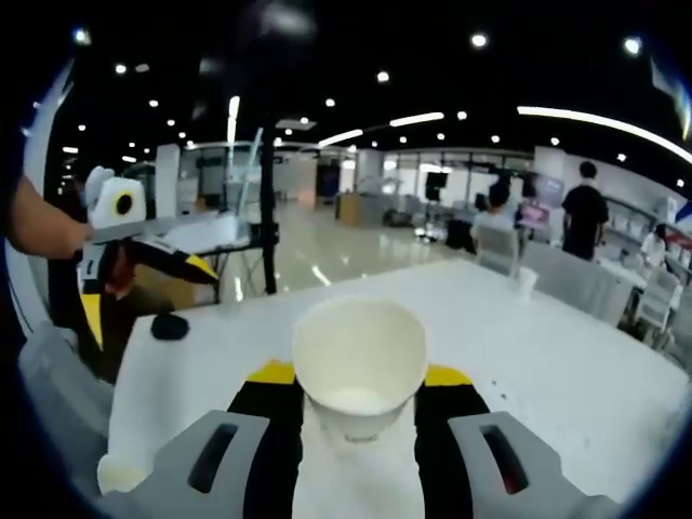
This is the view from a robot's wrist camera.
For this image, determine the depth of point (209,383). Tell me briefly.
Answer: In this image, the depth of point (209,383) is roughly 277 mm.
For this image, determine the depth of point (469,361). Tell me briefly.
Answer: In this image, the depth of point (469,361) is roughly 385 mm.
For this image, determine the depth of point (265,185). Tell me briefly.
Answer: In this image, the depth of point (265,185) is roughly 615 mm.
For this image, determine the depth of point (176,382). Tell me briefly.
Answer: In this image, the depth of point (176,382) is roughly 256 mm.
